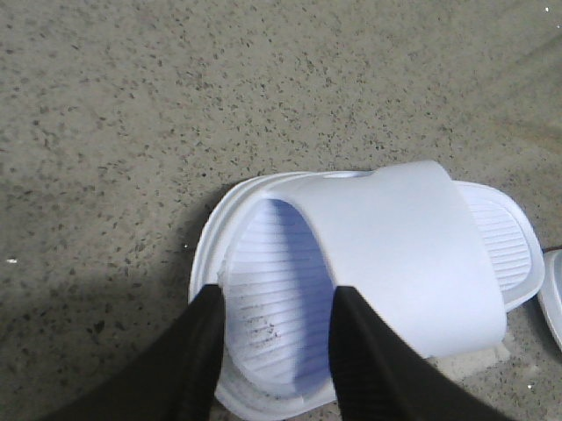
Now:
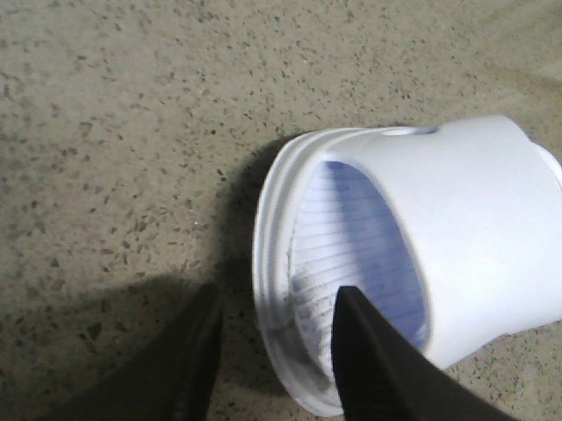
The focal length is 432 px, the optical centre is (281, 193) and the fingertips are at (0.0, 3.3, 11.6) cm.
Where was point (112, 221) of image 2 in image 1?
[118, 242]
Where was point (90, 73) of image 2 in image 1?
[108, 130]
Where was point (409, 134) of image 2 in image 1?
[349, 177]
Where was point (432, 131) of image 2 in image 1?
[369, 174]
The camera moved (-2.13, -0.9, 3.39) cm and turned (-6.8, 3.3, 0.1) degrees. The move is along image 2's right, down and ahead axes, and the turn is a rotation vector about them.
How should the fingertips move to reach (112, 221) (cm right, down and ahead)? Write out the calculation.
Match in image 1: (118, 242)
Lens distortion: small
Corrected for the turn = (118, 242) rotated by (6.8, -3.3, -0.1) degrees = (90, 191)
Shift in y = 191 - 221 = -30 px
Pixels from centre = 191 - 193 = -2 px
Depth = (focal length * move down - pixels from centre * move ahead) / shift = (432 * (-0.9) - (-2) * 3.39) / (-30) = (-388.8 - (-6.78)) / (-30) = -382.02 / (-30) = 12.7 cm
Right of the camera = (x - centre x) * depth / focal length = (112 - 281) * 12.7 / 432 = -5.0 cm
Down from the camera = (y - centre y) * depth / focal length = (221 - 193) * 12.7 / 432 = 0.8 cm
Offset = (right, down, depth) - fingertips = (-5.0, 0.8, 12.7) - (0.0, 3.3, 11.6) = (-5.0, -2.5, 1.1) cm
Would the fingertips close on that exact spot? no
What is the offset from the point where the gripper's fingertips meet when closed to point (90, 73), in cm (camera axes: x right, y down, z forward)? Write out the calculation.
Match in image 1: (108, 130)
Lens distortion: small
Corrected for the turn = (108, 130) rotated by (6.8, -3.3, -0.1) degrees = (73, 74)
Shift in x = 73 - 90 = -17 px
Pixels from centre = 73 - 281 = -208 px
Depth = (focal length * move right - pixels from centre * move ahead) / shift = (432 * (-2.13) - (-208) * 3.39) / (-17) = (-920.16 - (-705.12)) / (-17) = -215.04 / (-17) = 12.6 cm
Right of the camera = (x - centre x) * depth / focal length = (90 - 281) * 12.6 / 432 = -5.6 cm
Down from the camera = (y - centre y) * depth / focal length = (73 - 193) * 12.6 / 432 = -3.5 cm
Offset = (right, down, depth) - fingertips = (-5.6, -3.5, 12.6) - (0.0, 3.3, 11.6) = (-5.6, -6.8, 1.0) cm
Would the fingertips close on that exact spot? no
